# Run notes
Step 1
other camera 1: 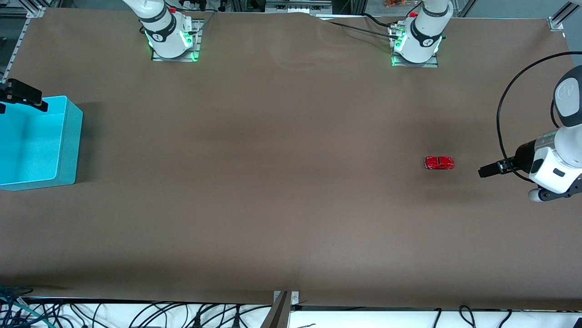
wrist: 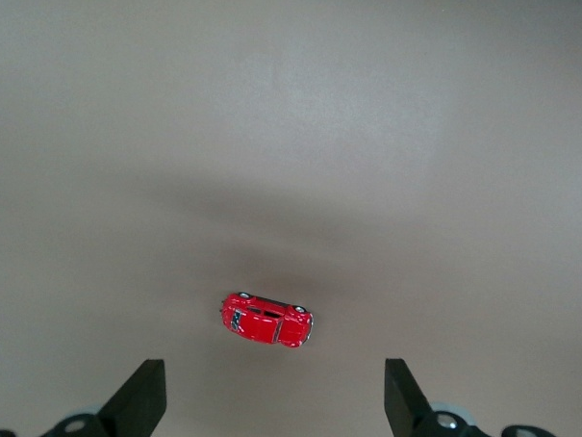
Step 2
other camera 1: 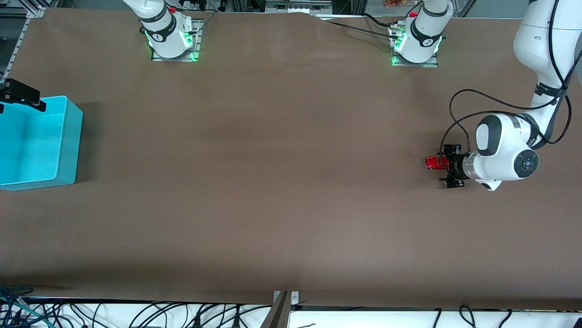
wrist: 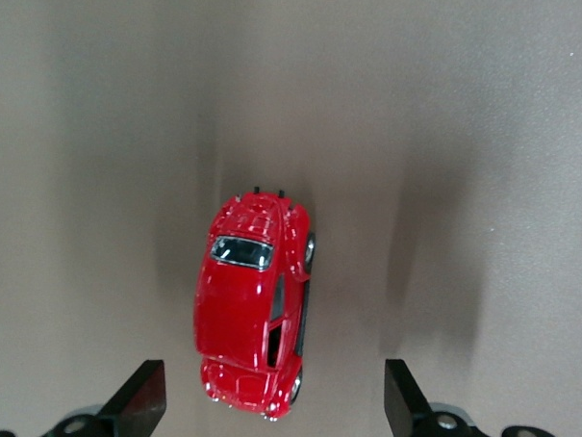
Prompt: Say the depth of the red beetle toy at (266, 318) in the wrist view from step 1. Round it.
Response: The depth is 37 centimeters.

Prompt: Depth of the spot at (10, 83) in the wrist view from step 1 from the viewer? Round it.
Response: Approximately 38 centimeters.

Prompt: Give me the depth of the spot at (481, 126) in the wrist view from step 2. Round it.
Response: Maybe 13 centimeters.

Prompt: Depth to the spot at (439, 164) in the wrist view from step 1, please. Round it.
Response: 38 centimeters.

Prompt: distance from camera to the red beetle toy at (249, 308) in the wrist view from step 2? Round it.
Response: About 14 centimeters from the camera.

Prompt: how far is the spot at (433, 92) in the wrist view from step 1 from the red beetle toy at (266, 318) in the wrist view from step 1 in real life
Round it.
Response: Estimated: 28 centimeters.

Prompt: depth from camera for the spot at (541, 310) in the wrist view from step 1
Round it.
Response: Around 40 centimeters.

